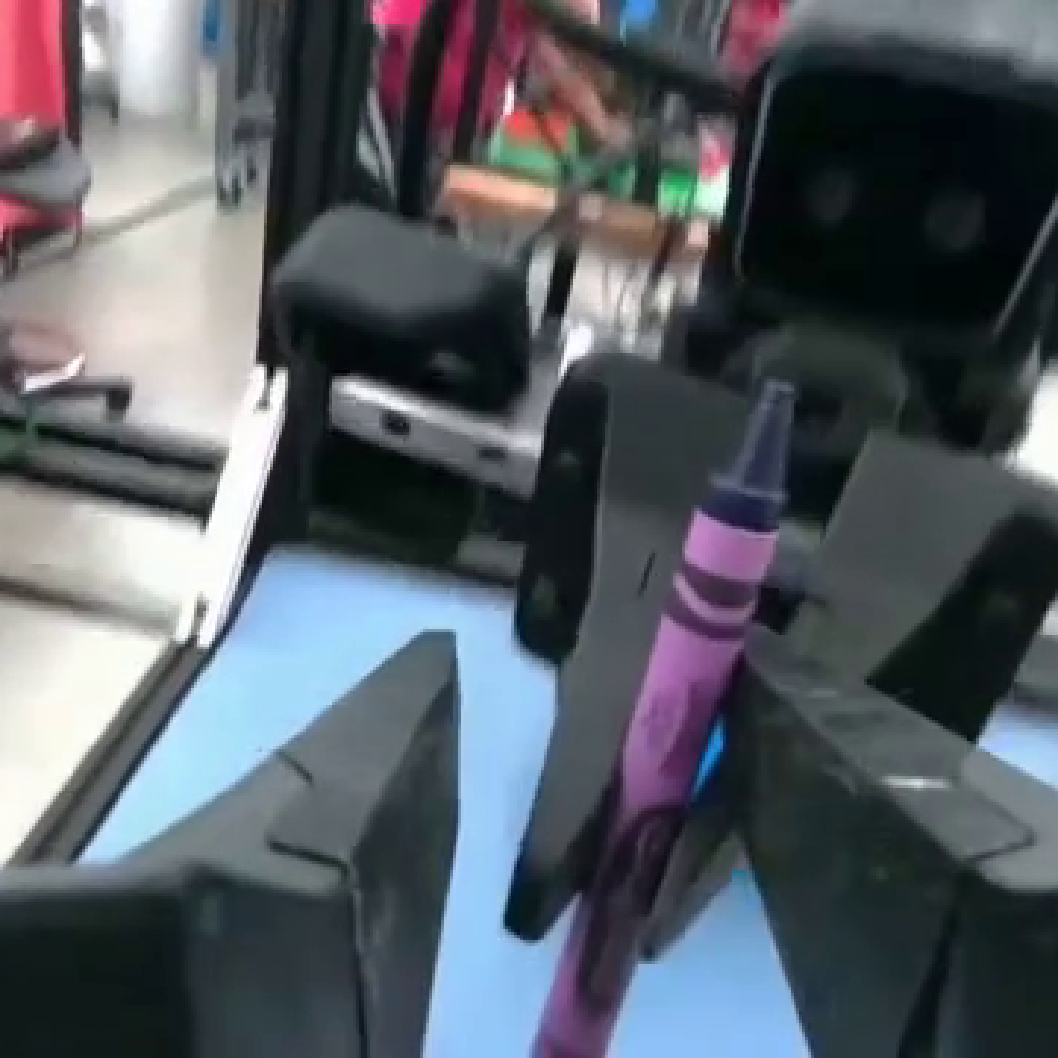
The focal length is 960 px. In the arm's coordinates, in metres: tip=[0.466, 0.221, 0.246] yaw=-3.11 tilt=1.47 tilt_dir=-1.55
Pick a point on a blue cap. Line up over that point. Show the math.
Blue cap: pixel (747, 489)
Spot straight below the gripper: (567, 760)
Error right in the image: about 0.008 m
Error up in the image: about -0.009 m, ignoring height (the point only appears above the landing spot because of the viewpoint)
Image right, in the arm's axes = (cos(yaw), sin(yaw)) = (cos(-3.11), sin(-3.11)) = (-1.000, -0.032)
Image up, in the arm's axes = (-sin(yaw), cos(yaw)) = (0.032, -1.000)
Move = error right * image right + error up * image up = 0.008 * (-1.000, -0.032) + (-0.009) * (0.032, -1.000) = (-0.008, 0.009) m
Goal = tip + move = (0.466, 0.221) + (-0.008, 0.009) = (0.458, 0.230) m
Distance to move = sqrt((-0.008)^2 + 0.009^2) = 0.012 m
Lined up before the move (within 0.02 m)? 0.012 < 0.02, so yes
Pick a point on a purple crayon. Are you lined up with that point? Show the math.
Purple crayon: pixel (709, 615)
Spot straight below the gripper: (567, 760)
Error right in the image: about 0.007 m
Error up in the image: about -0.012 m, ignoring height (the point only appears above the landing spot because of the viewpoint)
Image right, in the arm's axes = (cos(yaw), sin(yaw)) = (cos(-3.11), sin(-3.11)) = (-1.000, -0.032)
Image up, in the arm's axes = (-sin(yaw), cos(yaw)) = (0.032, -1.000)
Move = error right * image right + error up * image up = 0.007 * (-1.000, -0.032) + (-0.012) * (0.032, -1.000) = (-0.007, 0.012) m
Goal = tip + move = (0.466, 0.221) + (-0.007, 0.012) = (0.459, 0.233) m
Distance to move = sqrt((-0.007)^2 + 0.012^2) = 0.014 m
Lined up (within 0.02 m)? 0.014 < 0.02, so yes
